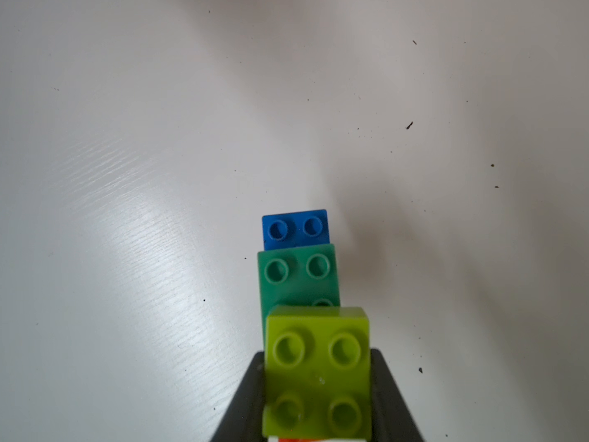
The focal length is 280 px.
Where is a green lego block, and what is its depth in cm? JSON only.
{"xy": [318, 340], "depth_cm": 8.3}
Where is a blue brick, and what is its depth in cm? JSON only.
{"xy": [294, 230], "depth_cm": 12.1}
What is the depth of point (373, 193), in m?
0.233
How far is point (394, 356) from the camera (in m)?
0.225
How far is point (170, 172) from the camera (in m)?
0.227
